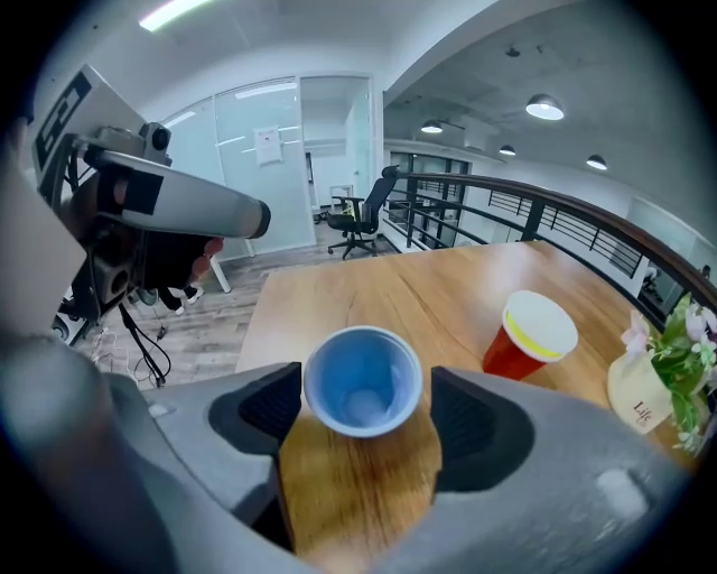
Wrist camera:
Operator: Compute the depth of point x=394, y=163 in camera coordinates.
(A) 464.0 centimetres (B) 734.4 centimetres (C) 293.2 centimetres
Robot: (A) 464.0 centimetres
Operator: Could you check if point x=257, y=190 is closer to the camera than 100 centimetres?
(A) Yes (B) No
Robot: (B) No
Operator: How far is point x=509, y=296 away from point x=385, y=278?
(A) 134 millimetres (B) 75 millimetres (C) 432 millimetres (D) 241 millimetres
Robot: (D) 241 millimetres
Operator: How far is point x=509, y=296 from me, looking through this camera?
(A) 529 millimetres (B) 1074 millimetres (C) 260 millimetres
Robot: (C) 260 millimetres
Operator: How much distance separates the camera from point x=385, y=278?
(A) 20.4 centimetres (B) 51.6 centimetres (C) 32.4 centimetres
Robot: (C) 32.4 centimetres
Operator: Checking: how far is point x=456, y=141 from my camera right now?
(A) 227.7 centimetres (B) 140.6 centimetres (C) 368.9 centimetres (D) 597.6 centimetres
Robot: (C) 368.9 centimetres
